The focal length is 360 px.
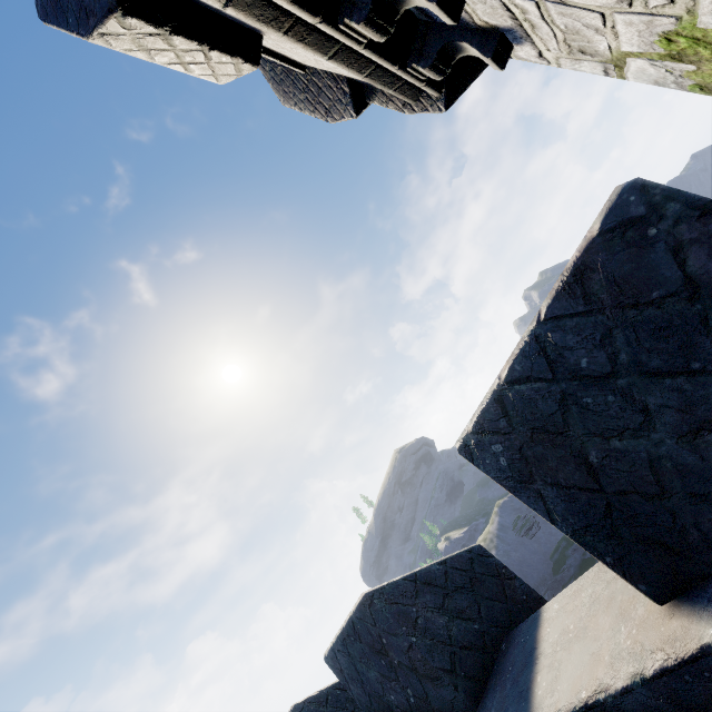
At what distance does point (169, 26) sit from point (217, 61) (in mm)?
595

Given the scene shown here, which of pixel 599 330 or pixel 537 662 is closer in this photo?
pixel 599 330

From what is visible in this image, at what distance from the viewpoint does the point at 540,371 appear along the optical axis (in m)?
1.47

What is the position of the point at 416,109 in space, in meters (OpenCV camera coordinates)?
(0.77, -3.11, 4.50)

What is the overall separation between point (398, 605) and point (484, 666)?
0.70 metres

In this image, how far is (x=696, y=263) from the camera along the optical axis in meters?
1.10

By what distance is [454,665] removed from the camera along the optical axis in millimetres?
2514

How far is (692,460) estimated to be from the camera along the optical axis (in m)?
1.24

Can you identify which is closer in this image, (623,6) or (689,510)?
(689,510)

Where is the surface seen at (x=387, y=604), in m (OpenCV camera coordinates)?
(0.24, 1.90, 2.72)

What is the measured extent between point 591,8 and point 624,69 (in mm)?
1043

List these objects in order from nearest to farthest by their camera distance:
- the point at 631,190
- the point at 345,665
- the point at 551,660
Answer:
the point at 631,190, the point at 551,660, the point at 345,665

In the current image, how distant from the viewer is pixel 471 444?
1.77 m

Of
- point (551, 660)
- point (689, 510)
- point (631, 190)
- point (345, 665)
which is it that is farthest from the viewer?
point (345, 665)

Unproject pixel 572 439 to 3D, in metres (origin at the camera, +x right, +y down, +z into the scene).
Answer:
(0.89, 0.35, 1.47)

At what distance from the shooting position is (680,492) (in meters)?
1.28

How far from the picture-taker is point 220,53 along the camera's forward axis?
340 centimetres

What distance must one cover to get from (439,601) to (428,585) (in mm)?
130

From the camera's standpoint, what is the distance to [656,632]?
1.36 metres

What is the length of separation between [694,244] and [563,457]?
0.89 meters

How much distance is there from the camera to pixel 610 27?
224cm

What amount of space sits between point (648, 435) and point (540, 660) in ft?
5.29

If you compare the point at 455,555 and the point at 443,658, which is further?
the point at 455,555
